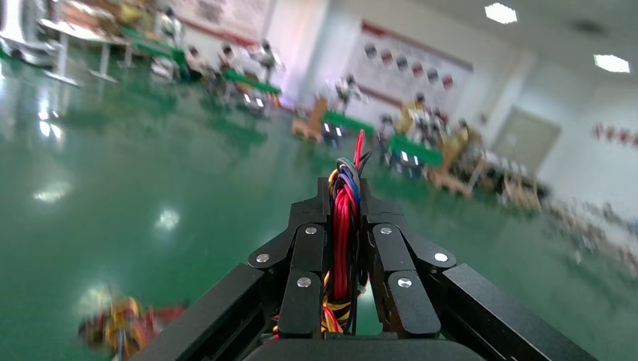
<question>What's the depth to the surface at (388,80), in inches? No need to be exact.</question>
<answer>approximately 326 inches</answer>
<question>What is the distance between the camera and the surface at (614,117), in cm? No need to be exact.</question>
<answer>approximately 656 centimetres</answer>
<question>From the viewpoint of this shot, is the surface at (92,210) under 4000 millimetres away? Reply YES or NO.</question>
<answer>YES</answer>
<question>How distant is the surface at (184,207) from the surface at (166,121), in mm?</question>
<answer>approximately 2251 millimetres</answer>
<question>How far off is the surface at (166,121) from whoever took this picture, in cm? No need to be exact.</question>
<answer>approximately 444 centimetres</answer>
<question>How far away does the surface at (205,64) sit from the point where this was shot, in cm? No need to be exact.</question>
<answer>approximately 786 centimetres</answer>
